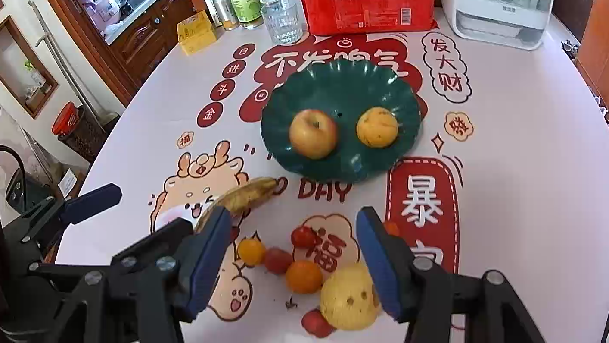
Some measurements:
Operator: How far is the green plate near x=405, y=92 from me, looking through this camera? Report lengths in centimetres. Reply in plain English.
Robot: From the lens, the green plate near x=405, y=92 is about 37.5 cm away.
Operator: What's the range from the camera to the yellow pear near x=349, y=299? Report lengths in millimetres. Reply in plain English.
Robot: The camera sees the yellow pear near x=349, y=299 at a depth of 193 mm.
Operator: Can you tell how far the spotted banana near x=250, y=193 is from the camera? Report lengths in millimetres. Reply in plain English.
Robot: The distance between the lens and the spotted banana near x=250, y=193 is 328 mm.
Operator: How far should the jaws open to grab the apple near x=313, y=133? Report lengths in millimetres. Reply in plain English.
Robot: In reality, the apple near x=313, y=133 is 65 mm wide.
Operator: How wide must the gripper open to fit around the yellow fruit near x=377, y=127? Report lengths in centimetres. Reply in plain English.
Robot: For the yellow fruit near x=377, y=127, the width is 5.4 cm.
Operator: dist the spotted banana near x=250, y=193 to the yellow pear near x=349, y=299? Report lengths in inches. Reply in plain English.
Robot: The actual distance between the spotted banana near x=250, y=193 and the yellow pear near x=349, y=299 is close to 7.2 in.
